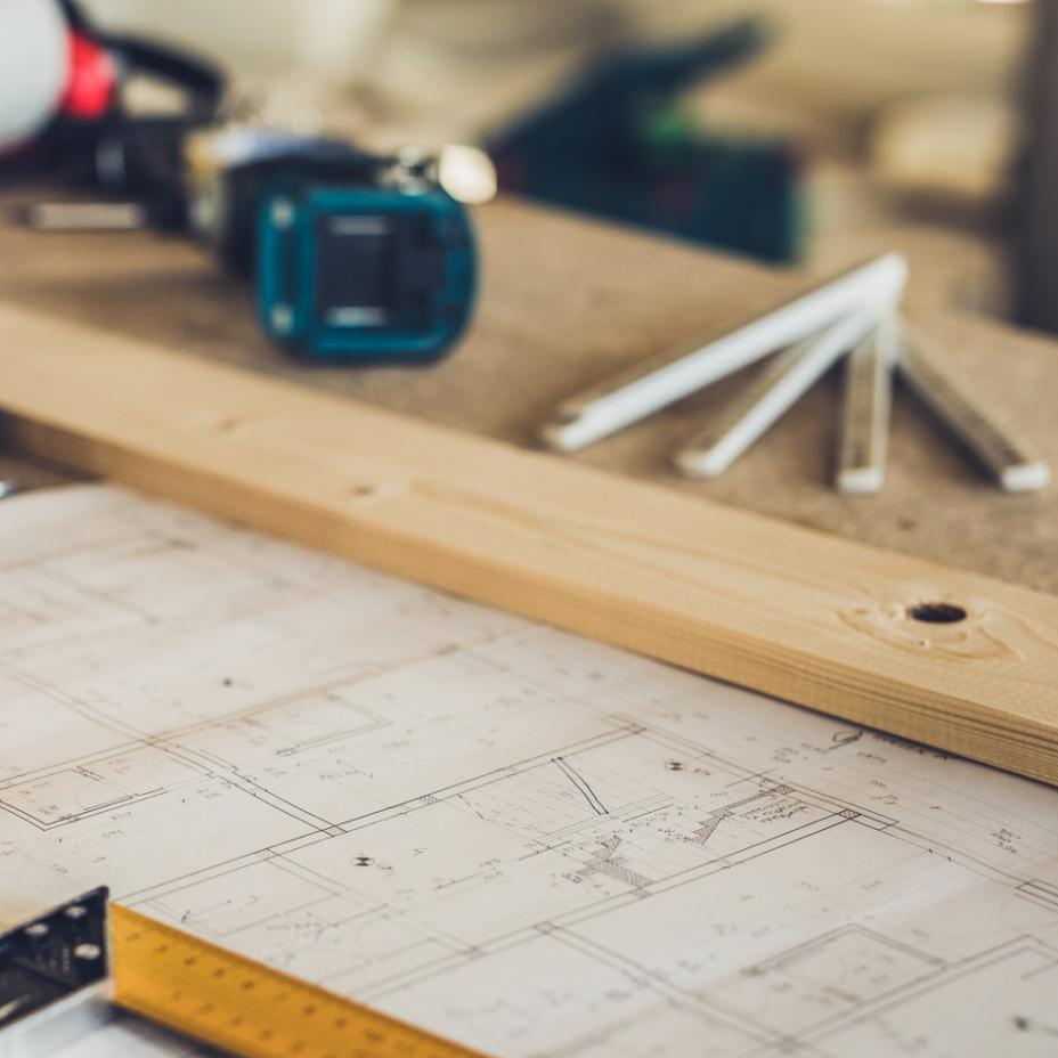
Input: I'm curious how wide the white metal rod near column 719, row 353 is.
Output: 1.8 centimeters
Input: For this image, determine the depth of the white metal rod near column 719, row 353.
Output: 116.4 centimeters
